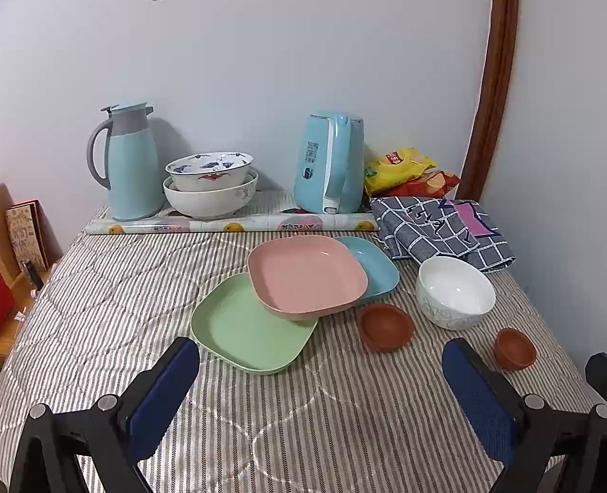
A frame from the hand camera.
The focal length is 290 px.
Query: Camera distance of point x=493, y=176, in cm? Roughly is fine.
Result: 65 cm.
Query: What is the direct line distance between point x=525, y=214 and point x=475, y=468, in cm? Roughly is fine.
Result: 59 cm.
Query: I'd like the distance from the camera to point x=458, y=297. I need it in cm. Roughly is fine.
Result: 39 cm.
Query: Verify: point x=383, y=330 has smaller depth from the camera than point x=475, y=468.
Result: Nope.
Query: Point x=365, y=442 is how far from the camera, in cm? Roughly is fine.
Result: 24 cm.
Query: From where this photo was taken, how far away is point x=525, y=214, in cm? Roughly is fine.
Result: 55 cm.
